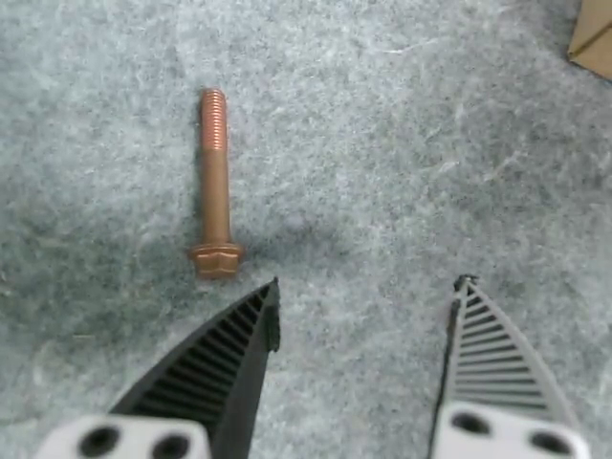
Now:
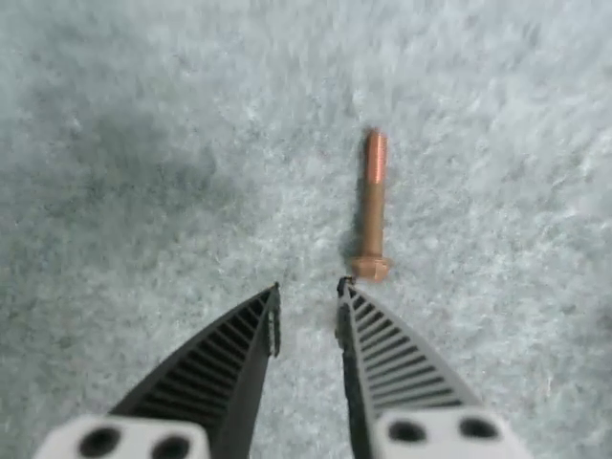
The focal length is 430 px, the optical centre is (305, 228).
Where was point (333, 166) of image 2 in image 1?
[160, 138]
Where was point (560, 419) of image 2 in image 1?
hidden
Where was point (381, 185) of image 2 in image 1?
[222, 154]
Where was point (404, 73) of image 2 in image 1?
[241, 21]
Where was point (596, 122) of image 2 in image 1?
[466, 65]
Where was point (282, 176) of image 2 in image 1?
[92, 156]
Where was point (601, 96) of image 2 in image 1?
[469, 35]
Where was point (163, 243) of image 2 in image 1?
out of view
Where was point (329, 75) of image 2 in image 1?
[147, 27]
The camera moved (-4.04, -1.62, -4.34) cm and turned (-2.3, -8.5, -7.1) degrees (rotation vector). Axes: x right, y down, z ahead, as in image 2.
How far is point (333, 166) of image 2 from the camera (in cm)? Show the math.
Match in image 1: (160, 138)
Lens distortion: small
Corrected for the turn = (160, 138) rotated by (2.3, 8.5, 7.1) degrees = (240, 110)
Disparity in x = 240 - 333 = -93 px
Pixels from centre = 240 - 305 = -65 px
Depth = (focal length · move right - pixels from centre · move ahead) / disparity = (430 · (-4.04) - (-65) · (-4.34)) / (-93) = (-1737.2 - 282.1) / (-93) = -2019.3 / (-93) = 21.7 cm
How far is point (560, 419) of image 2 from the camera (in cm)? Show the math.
Match in image 1: hidden, so can't triangulate
Depth by eye ≈ 20.0 cm
